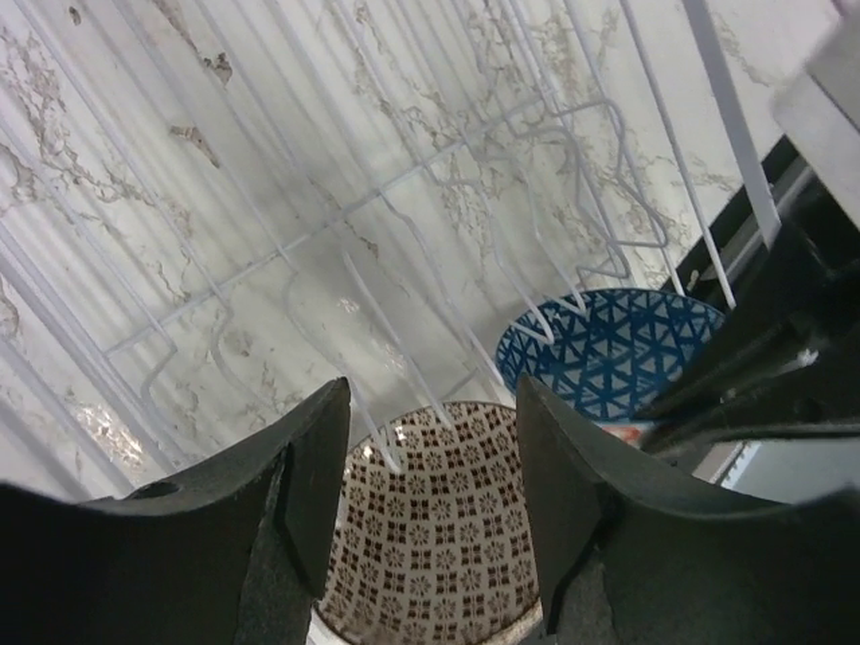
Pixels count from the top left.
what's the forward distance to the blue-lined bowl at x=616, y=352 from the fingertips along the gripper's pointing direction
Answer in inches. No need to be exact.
The blue-lined bowl at x=616, y=352 is 4 inches ahead.
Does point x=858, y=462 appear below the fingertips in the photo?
Yes.
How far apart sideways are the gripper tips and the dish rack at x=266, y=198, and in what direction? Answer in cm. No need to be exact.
It's 8 centimeters left.
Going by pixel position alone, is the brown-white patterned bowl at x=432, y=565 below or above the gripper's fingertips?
In the camera image, the brown-white patterned bowl at x=432, y=565 is below the gripper's fingertips.
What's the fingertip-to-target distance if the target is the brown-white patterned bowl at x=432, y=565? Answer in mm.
approx 132 millimeters
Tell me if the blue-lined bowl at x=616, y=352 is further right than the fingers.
Yes.
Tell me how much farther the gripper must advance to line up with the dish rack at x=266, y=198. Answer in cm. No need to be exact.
13 centimeters ahead.
